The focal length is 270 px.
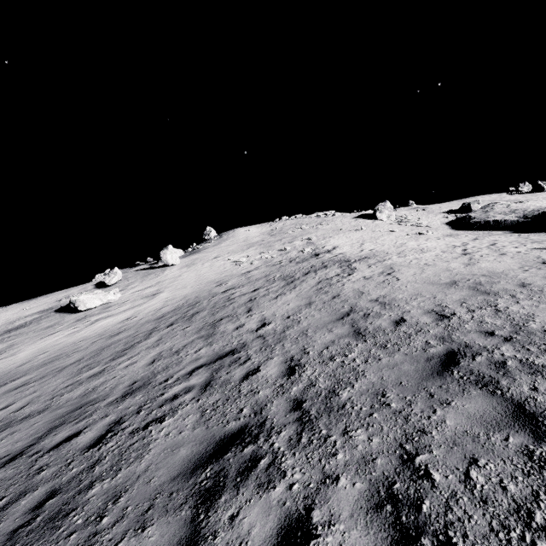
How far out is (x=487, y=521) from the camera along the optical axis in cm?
227

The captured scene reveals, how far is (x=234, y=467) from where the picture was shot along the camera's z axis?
373cm

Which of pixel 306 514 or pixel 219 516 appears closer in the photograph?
pixel 306 514

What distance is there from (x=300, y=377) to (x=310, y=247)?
26709 millimetres

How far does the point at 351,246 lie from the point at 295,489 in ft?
90.9

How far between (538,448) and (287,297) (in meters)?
10.5

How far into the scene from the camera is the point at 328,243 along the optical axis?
32.6 metres

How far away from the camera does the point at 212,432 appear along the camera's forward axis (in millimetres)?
4707

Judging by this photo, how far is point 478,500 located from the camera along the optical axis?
2.45 meters

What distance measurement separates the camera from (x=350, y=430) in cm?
381

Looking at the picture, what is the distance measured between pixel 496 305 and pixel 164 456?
8092 millimetres

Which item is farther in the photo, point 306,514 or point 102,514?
point 102,514

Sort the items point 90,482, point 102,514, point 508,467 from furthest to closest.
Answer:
point 90,482
point 102,514
point 508,467

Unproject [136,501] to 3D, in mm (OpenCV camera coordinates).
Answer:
(-1789, 3001, 3590)

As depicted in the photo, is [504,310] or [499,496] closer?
[499,496]

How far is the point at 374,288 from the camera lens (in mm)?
11125

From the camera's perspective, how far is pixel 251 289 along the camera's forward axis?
1686cm

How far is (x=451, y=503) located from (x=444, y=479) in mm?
270

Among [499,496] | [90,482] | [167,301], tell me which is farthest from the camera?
[167,301]

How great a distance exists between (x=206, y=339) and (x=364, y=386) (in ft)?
22.7

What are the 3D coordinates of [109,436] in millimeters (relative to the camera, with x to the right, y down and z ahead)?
(-3322, 3322, 5551)

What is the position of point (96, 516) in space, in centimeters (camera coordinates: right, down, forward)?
(-227, 314, 352)

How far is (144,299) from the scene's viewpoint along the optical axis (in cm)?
2238
